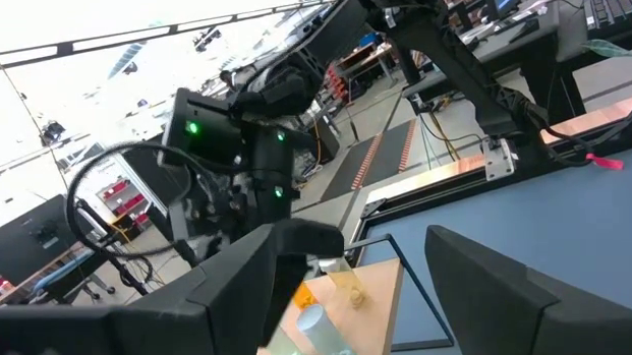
how far away is the point at 500,255 from the camera in this shot
Measure in centimeters. Answer: It's about 8.0 centimeters away.
Calculate the distance from the point at 384,175 to the point at 149,35. Measure in centimeters. Answer: Looks like 283.8 centimeters.
If I'm looking through this camera, how far away is the point at 384,175? Measure in centimeters. Answer: Depth: 306.0 centimeters.
I'd like the distance from the camera to the point at 149,35. Measure in centimeters. Answer: Close to 348.0 centimeters.
dist the point at 254,216 to the point at 369,159? Measure in centimeters. Answer: roughly 343.3 centimeters
